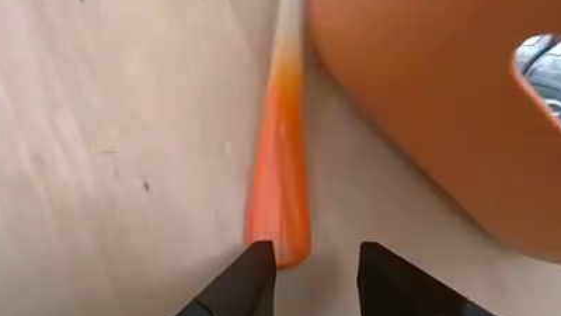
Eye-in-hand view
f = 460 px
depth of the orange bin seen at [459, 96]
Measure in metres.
I'd estimate 0.093 metres.
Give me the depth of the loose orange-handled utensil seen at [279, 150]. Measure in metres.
0.115 metres.
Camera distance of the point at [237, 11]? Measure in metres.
0.121 metres from the camera.
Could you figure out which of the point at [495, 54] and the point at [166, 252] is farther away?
It would be the point at [166, 252].
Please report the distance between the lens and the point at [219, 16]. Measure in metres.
I'd say 0.119 metres.
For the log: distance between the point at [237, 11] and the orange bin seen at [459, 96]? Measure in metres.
I'd say 0.060 metres.
